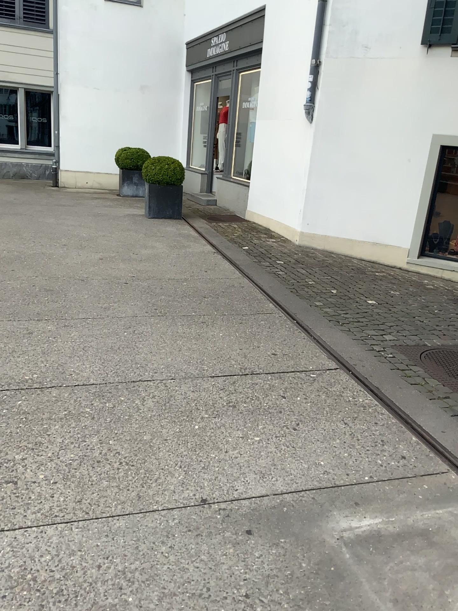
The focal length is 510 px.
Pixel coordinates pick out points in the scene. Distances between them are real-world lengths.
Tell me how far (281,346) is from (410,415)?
3.61 ft

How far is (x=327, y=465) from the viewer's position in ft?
7.64

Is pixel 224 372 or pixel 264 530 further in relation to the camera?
pixel 224 372

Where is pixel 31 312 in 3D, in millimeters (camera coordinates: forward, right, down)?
(3939, -1529, 108)

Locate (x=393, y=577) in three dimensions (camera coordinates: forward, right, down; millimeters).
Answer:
(1740, 567, 955)

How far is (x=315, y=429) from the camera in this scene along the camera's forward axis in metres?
2.61

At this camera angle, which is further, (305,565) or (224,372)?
(224,372)

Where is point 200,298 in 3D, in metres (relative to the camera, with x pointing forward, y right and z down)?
(4.57, -0.25, 0.00)

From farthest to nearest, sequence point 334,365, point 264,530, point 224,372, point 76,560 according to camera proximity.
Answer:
point 334,365 → point 224,372 → point 264,530 → point 76,560

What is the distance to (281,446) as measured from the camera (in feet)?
8.03

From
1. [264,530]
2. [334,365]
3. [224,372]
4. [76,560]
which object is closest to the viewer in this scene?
[76,560]

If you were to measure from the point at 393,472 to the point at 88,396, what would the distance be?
1625mm

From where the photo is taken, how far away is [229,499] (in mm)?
2070

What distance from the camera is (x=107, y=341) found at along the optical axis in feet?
11.6

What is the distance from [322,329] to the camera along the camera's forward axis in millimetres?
3994

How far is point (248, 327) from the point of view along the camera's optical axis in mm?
3975

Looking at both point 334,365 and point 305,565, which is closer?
point 305,565

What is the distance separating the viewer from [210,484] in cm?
215

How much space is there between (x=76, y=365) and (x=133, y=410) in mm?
670

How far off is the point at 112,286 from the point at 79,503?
291cm

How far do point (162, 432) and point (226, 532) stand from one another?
2.39ft

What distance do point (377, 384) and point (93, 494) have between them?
1858 millimetres

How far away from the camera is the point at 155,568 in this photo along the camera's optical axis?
1721 millimetres
